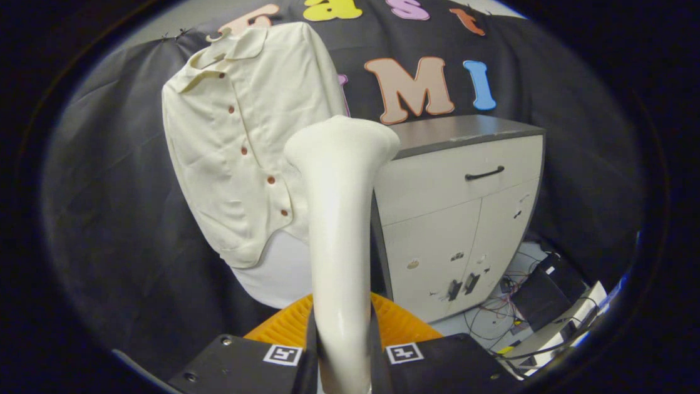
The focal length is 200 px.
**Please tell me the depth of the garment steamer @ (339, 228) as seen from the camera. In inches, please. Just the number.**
4.2

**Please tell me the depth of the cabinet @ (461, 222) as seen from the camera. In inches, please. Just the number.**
17.2

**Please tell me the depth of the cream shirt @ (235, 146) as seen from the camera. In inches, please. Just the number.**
13.5

